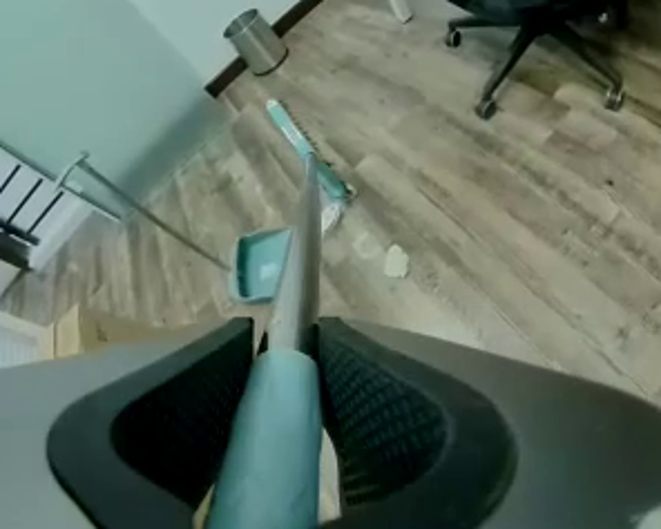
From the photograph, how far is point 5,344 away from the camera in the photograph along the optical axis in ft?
2.604

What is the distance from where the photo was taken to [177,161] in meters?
1.595

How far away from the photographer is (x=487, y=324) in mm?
809

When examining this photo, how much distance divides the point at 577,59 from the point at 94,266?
2.401 metres

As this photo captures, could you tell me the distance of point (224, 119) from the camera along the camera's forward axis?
5.037ft

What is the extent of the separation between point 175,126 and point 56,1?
79.7 centimetres

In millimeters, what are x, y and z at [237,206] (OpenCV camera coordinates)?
(-375, -225, 1318)

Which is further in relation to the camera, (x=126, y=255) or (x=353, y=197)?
(x=126, y=255)

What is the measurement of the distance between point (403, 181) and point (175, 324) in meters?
0.984

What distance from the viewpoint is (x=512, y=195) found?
859 millimetres

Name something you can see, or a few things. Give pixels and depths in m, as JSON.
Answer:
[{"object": "scrap", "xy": [398, 260], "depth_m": 0.959}]

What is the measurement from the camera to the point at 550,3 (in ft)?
1.696

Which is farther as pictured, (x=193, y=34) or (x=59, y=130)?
(x=193, y=34)

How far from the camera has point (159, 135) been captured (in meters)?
1.438

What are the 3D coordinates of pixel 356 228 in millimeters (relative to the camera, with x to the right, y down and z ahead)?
(80, -107, 1046)

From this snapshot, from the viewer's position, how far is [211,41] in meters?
1.473

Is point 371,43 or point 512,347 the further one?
point 371,43

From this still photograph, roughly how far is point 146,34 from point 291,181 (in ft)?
3.011
